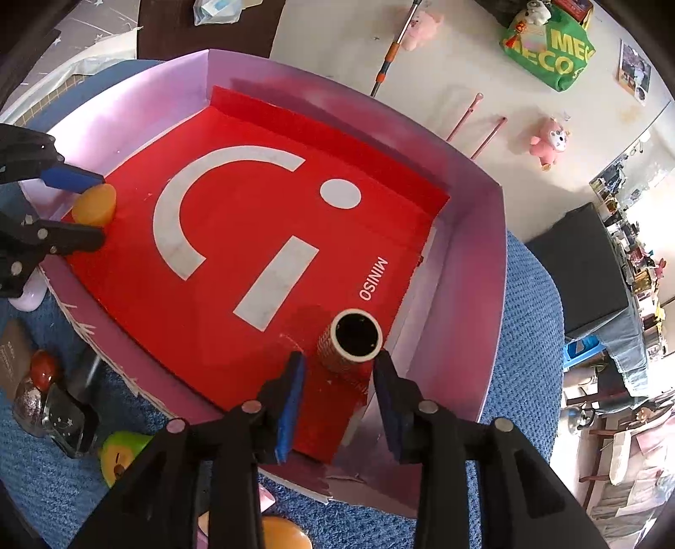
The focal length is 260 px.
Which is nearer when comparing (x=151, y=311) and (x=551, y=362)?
(x=151, y=311)

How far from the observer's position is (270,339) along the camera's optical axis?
13.5 centimetres

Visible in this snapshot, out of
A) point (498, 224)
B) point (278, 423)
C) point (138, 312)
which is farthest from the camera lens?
point (498, 224)

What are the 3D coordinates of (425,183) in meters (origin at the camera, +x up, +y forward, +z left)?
(0.090, 0.190, -0.071)

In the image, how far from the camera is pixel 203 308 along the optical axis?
0.13 m

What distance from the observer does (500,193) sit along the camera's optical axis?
0.16 m

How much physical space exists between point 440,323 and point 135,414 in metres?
0.19

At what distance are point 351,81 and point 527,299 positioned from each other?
4.215 ft

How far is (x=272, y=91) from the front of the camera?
174mm

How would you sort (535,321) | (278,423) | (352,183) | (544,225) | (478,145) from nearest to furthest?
(278,423), (352,183), (535,321), (478,145), (544,225)

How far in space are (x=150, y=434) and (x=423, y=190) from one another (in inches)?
9.94

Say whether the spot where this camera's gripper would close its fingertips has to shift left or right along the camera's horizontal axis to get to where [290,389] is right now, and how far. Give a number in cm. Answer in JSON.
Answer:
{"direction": "left", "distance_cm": 1.8}

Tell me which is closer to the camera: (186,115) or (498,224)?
(498,224)

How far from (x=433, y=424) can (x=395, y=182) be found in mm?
189

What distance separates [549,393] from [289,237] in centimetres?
29.5

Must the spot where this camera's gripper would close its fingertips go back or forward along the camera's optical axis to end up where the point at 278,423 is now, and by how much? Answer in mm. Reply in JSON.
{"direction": "back", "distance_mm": 59}

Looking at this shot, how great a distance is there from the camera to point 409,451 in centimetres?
6.2

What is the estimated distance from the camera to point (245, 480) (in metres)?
0.04

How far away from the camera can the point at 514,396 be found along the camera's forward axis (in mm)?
174

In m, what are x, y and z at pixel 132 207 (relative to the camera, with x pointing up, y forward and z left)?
(0.062, 0.136, 0.149)

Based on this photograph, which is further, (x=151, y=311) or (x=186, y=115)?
(x=186, y=115)

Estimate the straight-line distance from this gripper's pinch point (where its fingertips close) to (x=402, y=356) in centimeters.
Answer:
4.7

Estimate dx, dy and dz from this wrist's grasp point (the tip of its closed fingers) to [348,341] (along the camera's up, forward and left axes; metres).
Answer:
(0.011, 0.006, -0.004)

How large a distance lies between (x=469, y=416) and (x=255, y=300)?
0.401 feet

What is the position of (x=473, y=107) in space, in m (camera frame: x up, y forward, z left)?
(0.801, 0.787, -0.582)

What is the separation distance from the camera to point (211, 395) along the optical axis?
0.11 m

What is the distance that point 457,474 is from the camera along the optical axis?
45 mm
